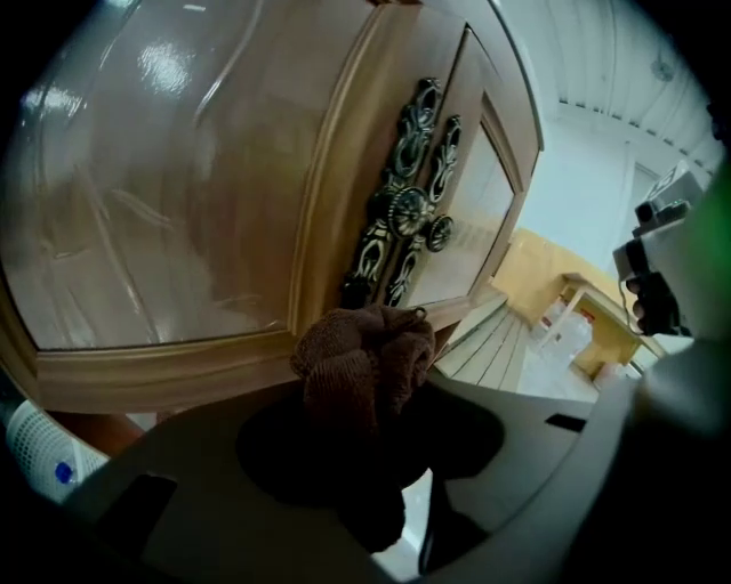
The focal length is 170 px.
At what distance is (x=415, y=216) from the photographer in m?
0.08

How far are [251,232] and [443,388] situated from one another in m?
0.11

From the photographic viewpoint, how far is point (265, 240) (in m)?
0.06

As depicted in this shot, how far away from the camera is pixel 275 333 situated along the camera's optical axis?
0.296ft

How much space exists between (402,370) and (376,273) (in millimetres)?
54

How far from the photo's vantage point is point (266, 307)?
80mm

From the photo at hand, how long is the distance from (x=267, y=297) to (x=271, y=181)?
0.169 ft

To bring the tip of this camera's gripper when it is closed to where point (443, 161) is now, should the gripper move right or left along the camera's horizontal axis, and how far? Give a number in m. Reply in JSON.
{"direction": "right", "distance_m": 0.036}

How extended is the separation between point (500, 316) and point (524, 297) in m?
0.84

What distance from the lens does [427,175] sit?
84 millimetres

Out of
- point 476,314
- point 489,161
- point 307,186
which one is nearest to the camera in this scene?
point 307,186

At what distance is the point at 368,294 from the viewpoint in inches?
4.09

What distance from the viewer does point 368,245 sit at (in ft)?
0.28

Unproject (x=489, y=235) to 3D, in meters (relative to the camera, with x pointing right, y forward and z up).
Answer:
(0.168, 0.204, 0.078)

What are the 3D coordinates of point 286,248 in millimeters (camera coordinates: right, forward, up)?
(-36, 71, 19)

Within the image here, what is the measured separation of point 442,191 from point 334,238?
2.95 inches

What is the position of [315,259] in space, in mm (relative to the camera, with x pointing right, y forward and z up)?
(-24, 79, 15)

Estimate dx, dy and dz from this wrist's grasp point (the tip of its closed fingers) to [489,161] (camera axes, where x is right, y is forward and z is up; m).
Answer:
(0.107, 0.010, 0.177)

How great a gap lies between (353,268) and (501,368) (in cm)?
98.8

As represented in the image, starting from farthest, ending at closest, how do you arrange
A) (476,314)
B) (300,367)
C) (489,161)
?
(476,314)
(489,161)
(300,367)

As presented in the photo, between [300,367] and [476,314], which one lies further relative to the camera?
[476,314]

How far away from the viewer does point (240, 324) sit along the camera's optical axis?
0.07m

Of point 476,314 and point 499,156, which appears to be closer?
point 499,156

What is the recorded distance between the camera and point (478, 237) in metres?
0.18

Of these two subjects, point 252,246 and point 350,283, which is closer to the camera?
point 252,246

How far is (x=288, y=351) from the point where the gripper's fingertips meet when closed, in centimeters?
6.4

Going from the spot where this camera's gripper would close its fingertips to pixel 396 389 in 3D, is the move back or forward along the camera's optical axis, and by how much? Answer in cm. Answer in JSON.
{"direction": "back", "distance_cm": 3.5}
